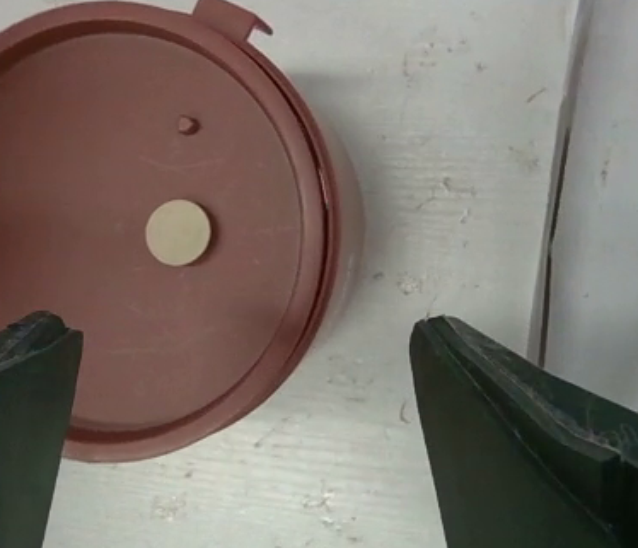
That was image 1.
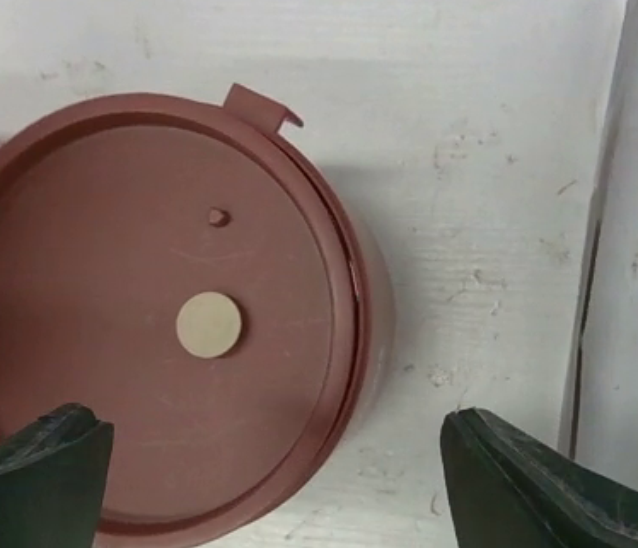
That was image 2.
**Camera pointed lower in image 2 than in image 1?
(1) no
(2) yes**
(1) no

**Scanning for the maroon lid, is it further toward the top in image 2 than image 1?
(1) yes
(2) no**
(2) no

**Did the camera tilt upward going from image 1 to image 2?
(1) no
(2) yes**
(2) yes

